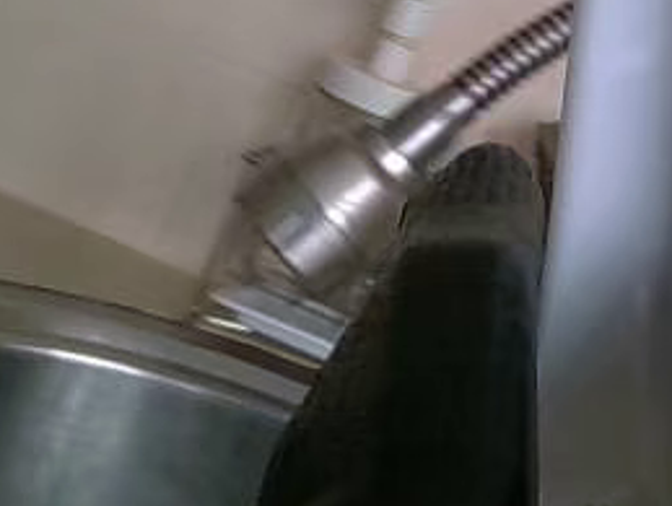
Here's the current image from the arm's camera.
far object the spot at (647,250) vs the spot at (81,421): The spot at (81,421).
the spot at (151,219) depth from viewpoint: 56 centimeters.
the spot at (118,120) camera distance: 56 centimeters.
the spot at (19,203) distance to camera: 58 centimeters.
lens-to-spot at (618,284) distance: 8 centimeters.
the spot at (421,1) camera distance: 50 centimeters.
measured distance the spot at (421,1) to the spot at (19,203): 23 centimeters.
